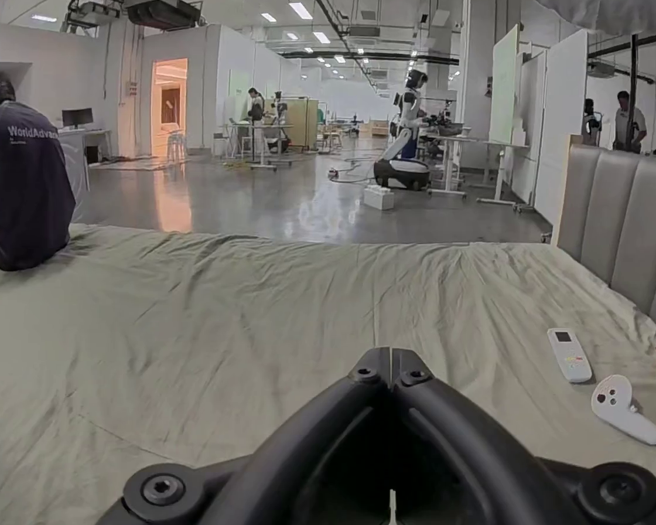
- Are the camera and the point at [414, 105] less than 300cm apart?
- No
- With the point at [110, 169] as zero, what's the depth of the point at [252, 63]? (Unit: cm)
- 113cm farther.
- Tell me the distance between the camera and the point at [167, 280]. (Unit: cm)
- 78cm, roughly.
